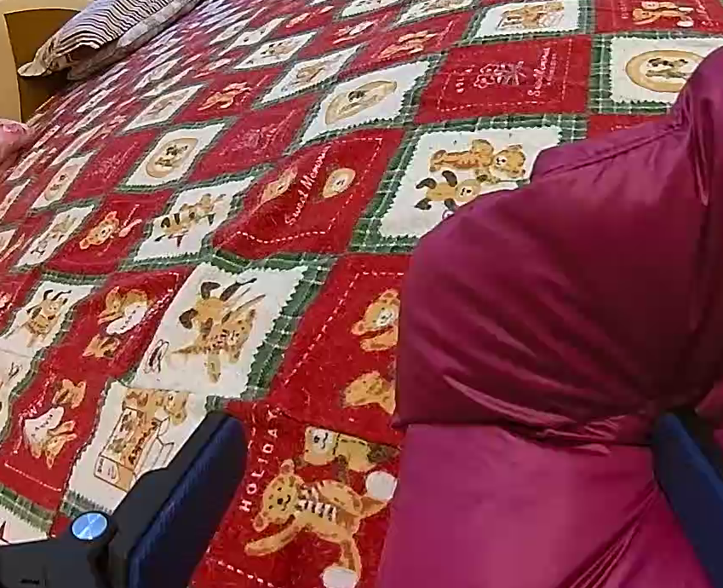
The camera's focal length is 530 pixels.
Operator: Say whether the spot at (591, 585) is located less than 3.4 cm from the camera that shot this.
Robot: Nope.
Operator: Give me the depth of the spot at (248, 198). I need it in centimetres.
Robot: 30.0 cm.
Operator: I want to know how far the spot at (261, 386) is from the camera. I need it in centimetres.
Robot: 19.3 cm.
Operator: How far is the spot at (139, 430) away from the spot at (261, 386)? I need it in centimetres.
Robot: 6.4 cm.
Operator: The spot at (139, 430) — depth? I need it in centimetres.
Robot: 20.5 cm.
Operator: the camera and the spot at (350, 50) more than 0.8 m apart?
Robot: Nope.
